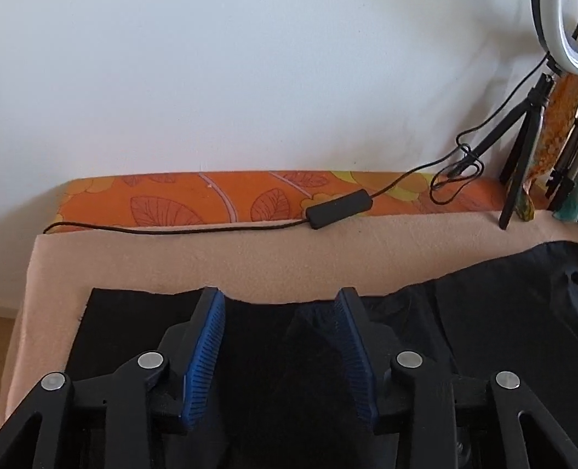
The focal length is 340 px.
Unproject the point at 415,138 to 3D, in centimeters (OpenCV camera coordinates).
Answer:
(15.4, -11.3, 37.0)

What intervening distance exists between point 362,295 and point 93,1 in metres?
0.341

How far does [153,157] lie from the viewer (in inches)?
12.82

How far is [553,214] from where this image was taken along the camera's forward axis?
413 millimetres

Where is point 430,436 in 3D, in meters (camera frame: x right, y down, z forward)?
(0.028, 0.041, 0.053)

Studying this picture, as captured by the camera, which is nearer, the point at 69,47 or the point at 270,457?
the point at 270,457

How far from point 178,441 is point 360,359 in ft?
0.477

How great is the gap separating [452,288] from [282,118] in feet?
0.769

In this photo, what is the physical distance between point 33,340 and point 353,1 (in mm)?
390

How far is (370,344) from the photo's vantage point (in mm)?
86

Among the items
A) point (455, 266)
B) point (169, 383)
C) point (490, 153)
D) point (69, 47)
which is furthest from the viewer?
point (490, 153)

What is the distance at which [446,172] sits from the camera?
421mm

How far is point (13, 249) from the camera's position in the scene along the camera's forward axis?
376 millimetres

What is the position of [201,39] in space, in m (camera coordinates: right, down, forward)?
(-0.074, -0.167, 0.243)

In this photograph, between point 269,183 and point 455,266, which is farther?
point 269,183

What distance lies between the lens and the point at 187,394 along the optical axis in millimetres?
68

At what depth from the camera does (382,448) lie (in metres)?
0.177

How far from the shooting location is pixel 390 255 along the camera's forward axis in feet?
1.009

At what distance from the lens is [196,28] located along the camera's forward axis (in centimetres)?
23.5

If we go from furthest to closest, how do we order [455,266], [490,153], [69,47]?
[490,153] → [455,266] → [69,47]

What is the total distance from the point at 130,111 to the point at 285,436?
0.995 ft

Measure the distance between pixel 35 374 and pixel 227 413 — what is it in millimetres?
145

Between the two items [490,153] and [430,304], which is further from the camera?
[490,153]
